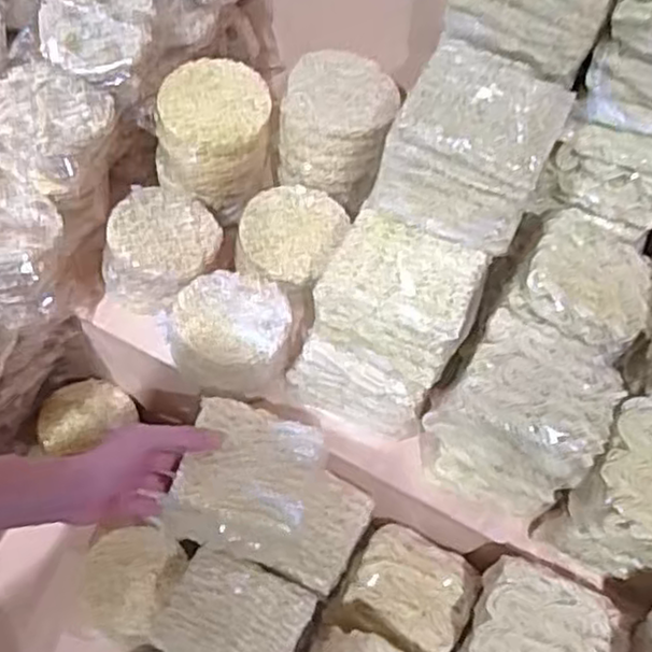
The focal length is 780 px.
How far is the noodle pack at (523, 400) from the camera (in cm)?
69.0
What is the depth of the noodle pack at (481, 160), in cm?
65.3
